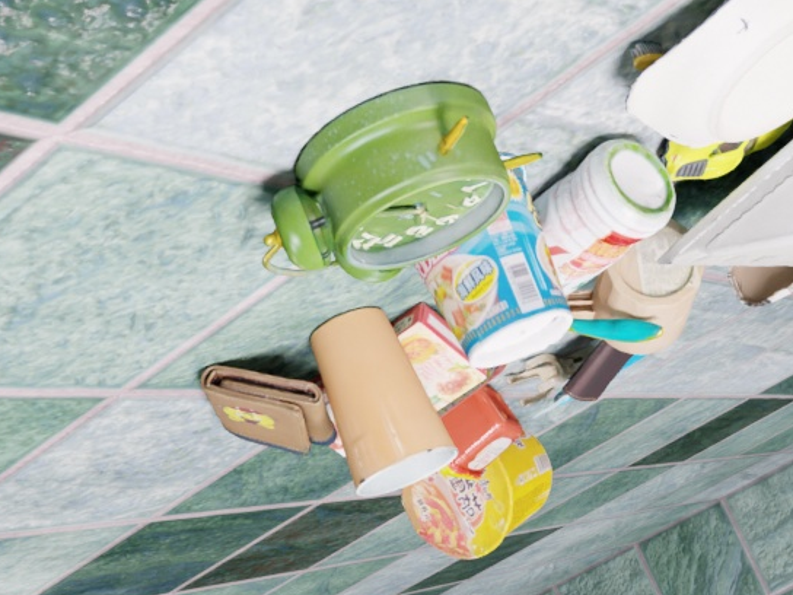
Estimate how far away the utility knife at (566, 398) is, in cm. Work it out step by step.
Edge pixels: (525, 405), (638, 356)
True size parallel to the image plane: about 12.4 cm
Apparent size = sqrt((638 - 525)^2 + (405 - 356)^2) = 123 px
Focal length: about 1340 px
Depth = focal length * true size / apparent size = 1340 * 12.4 / 123 = 135.1 cm
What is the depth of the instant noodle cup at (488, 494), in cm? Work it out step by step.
Edge pixels: (414, 530), (550, 462)
True size parallel to the image plane: about 16.1 cm
Apparent size = sqrt((550 - 414)^2 + (530 - 462)^2) = 152 px
Depth = focal length * true size / apparent size = 1340 * 16.1 / 152 = 141.9 cm
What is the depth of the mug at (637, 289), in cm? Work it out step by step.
Edge pixels: (679, 230), (610, 343)
True size parallel to the image plane: about 10.7 cm
Apparent size = sqrt((679 - 610)^2 + (343 - 230)^2) = 132 px
Depth = focal length * true size / apparent size = 1340 * 10.7 / 132 = 108.6 cm
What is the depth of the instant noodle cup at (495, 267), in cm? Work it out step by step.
Edge pixels: (509, 170), (568, 336)
True size parallel to the image plane: about 11.1 cm
Apparent size = sqrt((568 - 509)^2 + (336 - 170)^2) = 176 px
Depth = focal length * true size / apparent size = 1340 * 11.1 / 176 = 84.5 cm
